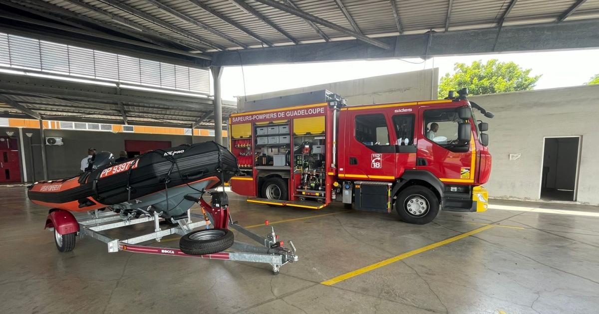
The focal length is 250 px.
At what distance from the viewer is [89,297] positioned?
269 centimetres

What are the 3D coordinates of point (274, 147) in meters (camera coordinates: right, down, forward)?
(-0.70, -0.28, 6.95)

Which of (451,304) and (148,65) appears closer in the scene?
(451,304)

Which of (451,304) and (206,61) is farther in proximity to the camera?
(206,61)

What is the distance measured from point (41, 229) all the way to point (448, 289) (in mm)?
7562

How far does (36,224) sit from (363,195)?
7.58m

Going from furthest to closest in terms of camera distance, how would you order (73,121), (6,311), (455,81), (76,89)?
(455,81)
(73,121)
(76,89)
(6,311)

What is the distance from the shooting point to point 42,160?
45.6 feet

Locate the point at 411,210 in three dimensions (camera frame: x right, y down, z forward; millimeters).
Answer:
(2501, 1186, 5484)

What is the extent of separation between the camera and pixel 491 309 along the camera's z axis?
2.47m

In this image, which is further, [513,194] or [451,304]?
[513,194]

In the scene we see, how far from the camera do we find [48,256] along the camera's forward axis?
382 cm

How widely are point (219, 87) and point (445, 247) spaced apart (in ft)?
34.9

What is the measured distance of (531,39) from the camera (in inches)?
278

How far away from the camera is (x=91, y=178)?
3.58 metres

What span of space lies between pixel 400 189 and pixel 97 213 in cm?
623

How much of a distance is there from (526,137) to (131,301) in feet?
36.1

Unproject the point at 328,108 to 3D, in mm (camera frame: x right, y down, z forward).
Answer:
(711, -1185, 5984)

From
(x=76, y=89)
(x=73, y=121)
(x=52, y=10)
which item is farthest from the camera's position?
(x=73, y=121)

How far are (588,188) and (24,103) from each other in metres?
22.6

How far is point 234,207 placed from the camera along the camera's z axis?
7.32 metres

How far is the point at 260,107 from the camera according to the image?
716 centimetres

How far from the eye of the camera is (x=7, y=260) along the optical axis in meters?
3.68
